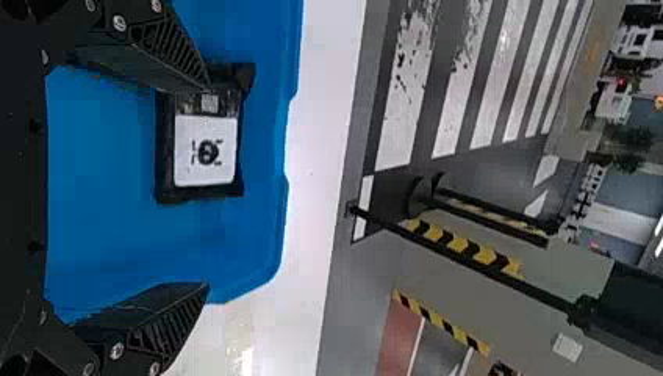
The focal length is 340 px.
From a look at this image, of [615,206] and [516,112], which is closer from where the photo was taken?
[516,112]

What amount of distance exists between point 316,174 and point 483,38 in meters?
2.634

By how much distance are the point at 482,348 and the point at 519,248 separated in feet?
2.443

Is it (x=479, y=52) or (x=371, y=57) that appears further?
(x=479, y=52)

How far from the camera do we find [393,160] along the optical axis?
84.73 inches

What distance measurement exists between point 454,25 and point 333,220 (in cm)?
211.0

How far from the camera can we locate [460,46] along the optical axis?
232.4cm

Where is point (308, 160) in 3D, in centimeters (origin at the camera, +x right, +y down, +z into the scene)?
(-3.2, -3.6, 46.6)

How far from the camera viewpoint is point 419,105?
2.173 metres

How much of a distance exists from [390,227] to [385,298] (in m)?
1.215

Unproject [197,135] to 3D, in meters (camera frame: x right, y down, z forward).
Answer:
(-0.120, -0.046, 0.301)

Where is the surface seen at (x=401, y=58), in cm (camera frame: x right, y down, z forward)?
(38.1, -70.5, 186.0)

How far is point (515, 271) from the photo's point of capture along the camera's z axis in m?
2.122

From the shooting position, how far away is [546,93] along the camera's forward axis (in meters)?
4.577

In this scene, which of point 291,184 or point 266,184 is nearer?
point 266,184

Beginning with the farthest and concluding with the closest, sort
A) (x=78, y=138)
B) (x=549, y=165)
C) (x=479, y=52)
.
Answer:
(x=549, y=165)
(x=479, y=52)
(x=78, y=138)

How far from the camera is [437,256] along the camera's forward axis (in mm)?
2474

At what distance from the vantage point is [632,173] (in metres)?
9.773

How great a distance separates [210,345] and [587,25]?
673.9cm

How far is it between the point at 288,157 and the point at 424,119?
2.004 meters

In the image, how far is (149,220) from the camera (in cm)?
33.0

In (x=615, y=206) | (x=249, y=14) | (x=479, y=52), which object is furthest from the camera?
(x=615, y=206)

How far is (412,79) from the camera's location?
200.6 cm
